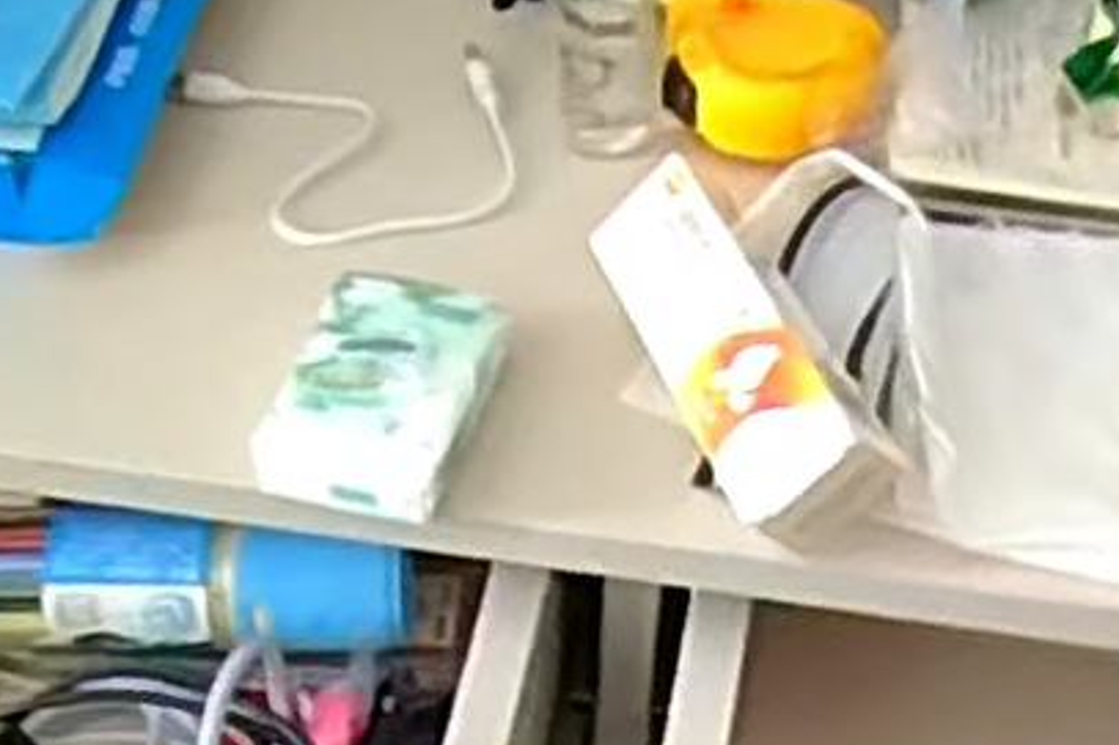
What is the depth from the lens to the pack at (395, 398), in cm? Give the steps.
Edges: (437, 283), (329, 509)
True size across the view ≈ 7.6 cm
Size in pixels = sqrt((437 - 329)^2 + (509 - 283)^2) = 250 px
Focal length ≈ 2000 px
Depth = focal length * true size / size in pixels = 2000 * 7.6 / 250 = 60.8 cm
